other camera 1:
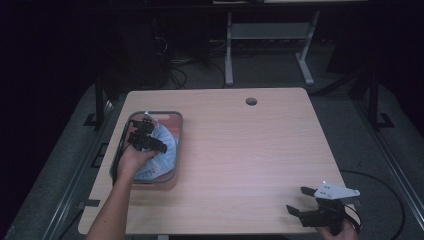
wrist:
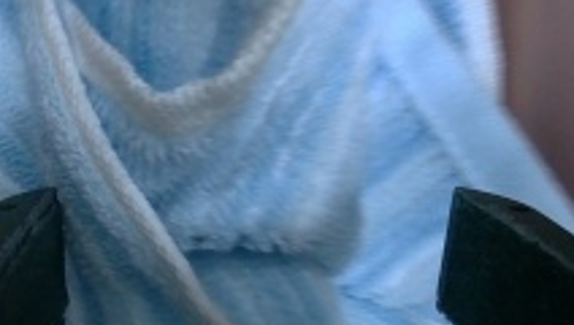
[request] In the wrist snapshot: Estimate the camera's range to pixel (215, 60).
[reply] 0.104 meters
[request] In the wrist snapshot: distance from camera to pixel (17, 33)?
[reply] 0.093 meters
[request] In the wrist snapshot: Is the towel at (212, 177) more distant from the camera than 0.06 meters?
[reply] Yes
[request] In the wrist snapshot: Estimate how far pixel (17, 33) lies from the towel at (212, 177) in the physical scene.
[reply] 0.041 meters
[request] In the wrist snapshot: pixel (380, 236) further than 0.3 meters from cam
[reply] No
